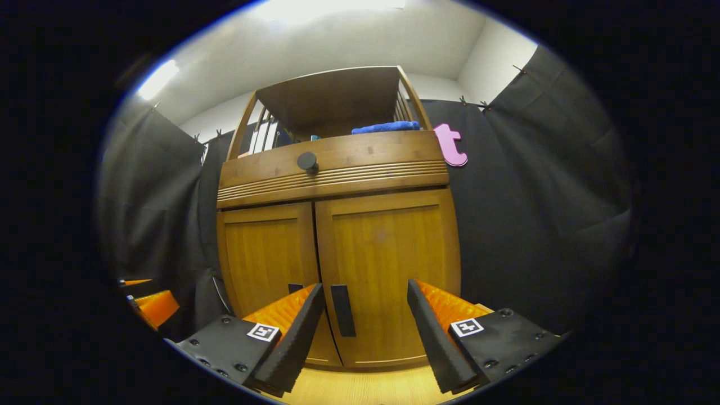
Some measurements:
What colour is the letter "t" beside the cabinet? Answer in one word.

Pink

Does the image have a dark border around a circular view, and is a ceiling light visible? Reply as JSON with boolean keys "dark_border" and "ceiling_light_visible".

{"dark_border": true, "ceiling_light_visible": true}

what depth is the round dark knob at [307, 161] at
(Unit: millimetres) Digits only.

345

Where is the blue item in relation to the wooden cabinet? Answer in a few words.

On top of the cabinet

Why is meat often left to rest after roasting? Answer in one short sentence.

Resting helps the meat keep more of its juices when it is cut.

